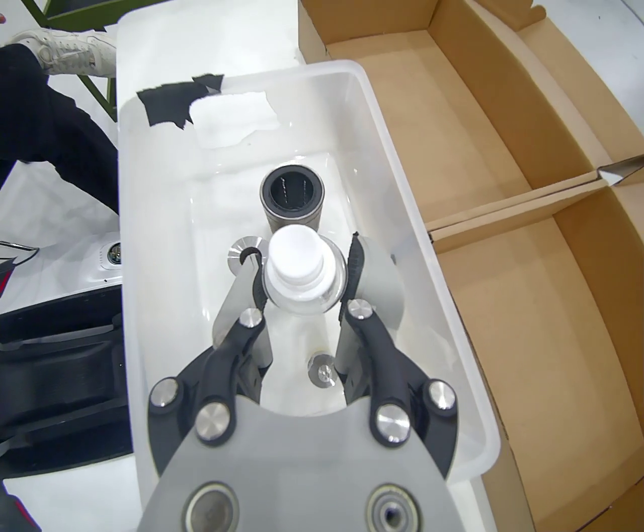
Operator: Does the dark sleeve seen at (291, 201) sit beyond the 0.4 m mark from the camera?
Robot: No
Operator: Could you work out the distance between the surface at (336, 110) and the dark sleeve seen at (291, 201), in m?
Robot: 0.097
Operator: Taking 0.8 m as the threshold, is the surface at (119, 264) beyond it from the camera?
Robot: No
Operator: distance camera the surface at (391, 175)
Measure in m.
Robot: 0.170
